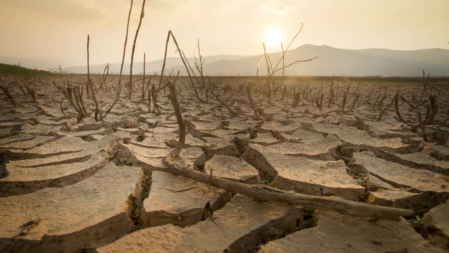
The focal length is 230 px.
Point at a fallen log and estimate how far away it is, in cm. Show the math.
Position in the image: (289, 196)
Edge pixels: (163, 169), (411, 216)
Size in the image = √((411 - 163)² + (216 - 169)²) = 252 px
Real size ≈ 68.0 cm
Depth = focal length × real size / size in the image = 230 × 68.0 / 252 = 62.1 cm
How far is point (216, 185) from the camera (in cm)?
63.4
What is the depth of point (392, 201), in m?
0.630
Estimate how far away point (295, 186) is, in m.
0.636
